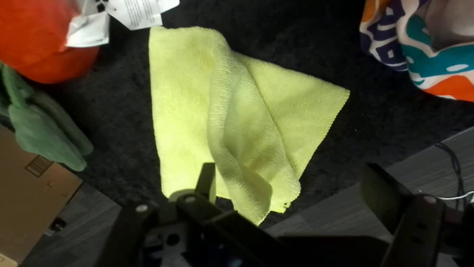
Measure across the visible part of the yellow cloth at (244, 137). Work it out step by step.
Actual size ≈ 15.7 cm
Endpoints: (151, 96), (305, 165)
Apparent size = √((305 - 151)² + (165 - 96)²) = 169 px
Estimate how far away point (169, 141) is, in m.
0.24
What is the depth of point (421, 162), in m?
1.29
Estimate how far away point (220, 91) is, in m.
0.18
